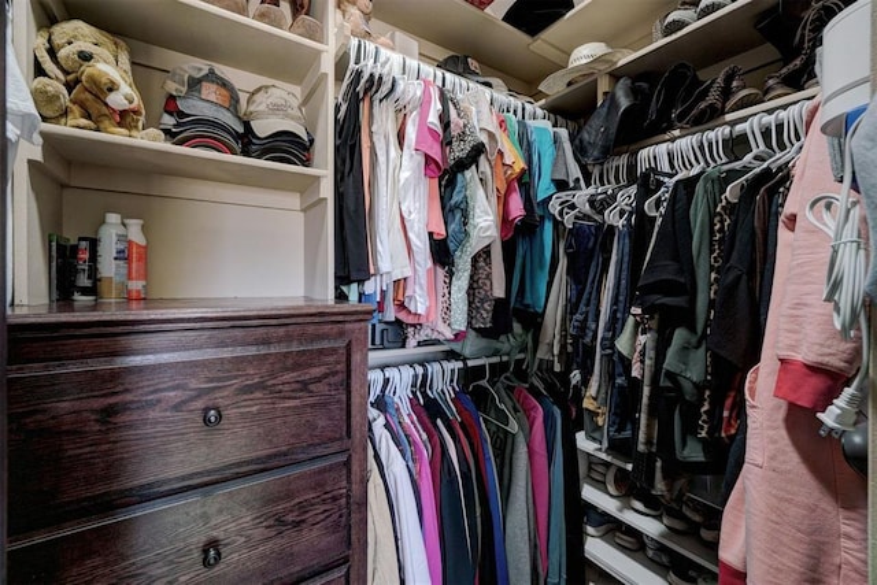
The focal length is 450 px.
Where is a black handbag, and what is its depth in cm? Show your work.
Pixel: (613, 122)
Edges: (580, 162), (646, 84)
Size in the image = √((646 − 580)² + (162 − 84)²) = 102 px
Real size ≈ 31.9 cm
Depth = focal length × real size ÷ size in the image = 450 × 31.9 ÷ 102 = 140.7 cm
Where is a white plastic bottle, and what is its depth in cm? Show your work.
Pixel: (111, 258)
Edges: (111, 299), (113, 214)
Size in the image = √((113 − 111)² + (299 − 214)²) = 85 px
Real size ≈ 20.3 cm
Depth = focal length × real size ÷ size in the image = 450 × 20.3 ÷ 85 = 107.5 cm
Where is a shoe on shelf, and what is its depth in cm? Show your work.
Pixel: (717, 99)
Edges: (674, 119), (757, 89)
Size in the image = √((757 − 674)² + (119 − 89)²) = 88 px
Real size ≈ 23.7 cm
Depth = focal length × real size ÷ size in the image = 450 × 23.7 ÷ 88 = 121.2 cm
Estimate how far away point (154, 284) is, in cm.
123.9
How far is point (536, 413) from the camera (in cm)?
149.9
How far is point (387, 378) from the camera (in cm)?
141.6
